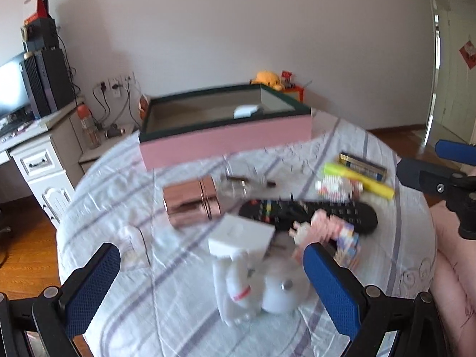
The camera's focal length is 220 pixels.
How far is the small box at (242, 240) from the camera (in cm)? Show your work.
Physical span ≈ 5.0 cm
Opposite edges: (212, 232), (268, 247)
Apparent span = √((268 − 212)² + (247 − 232)²) = 58 px
Distance = focal length × physical span / apparent span = 220 × 5.0 / 58 = 19.0 cm
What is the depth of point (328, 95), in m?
1.55
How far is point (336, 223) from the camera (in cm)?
15.5
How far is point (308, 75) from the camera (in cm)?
142.9
